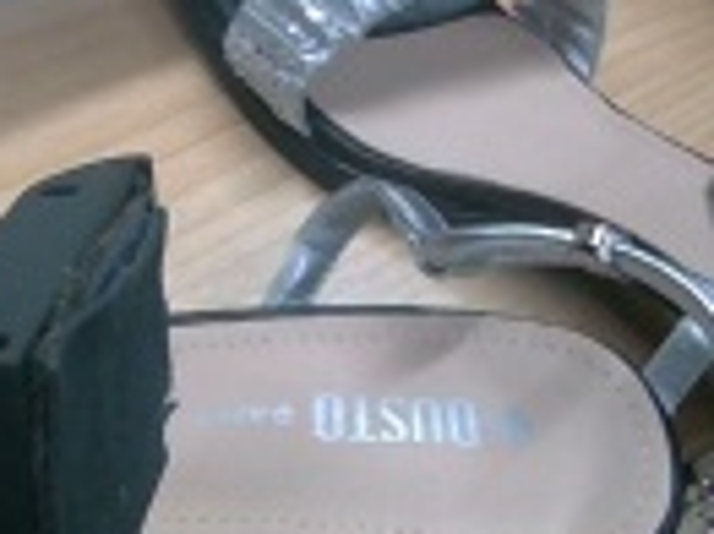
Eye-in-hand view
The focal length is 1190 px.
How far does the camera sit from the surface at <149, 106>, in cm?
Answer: 29 centimetres.
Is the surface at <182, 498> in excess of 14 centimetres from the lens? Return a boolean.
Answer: True
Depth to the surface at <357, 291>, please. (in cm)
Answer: 27 centimetres.
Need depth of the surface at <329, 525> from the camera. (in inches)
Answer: 7 inches.
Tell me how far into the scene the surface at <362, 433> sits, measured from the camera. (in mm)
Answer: 192 millimetres.
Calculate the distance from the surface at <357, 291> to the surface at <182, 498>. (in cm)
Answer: 10 centimetres.
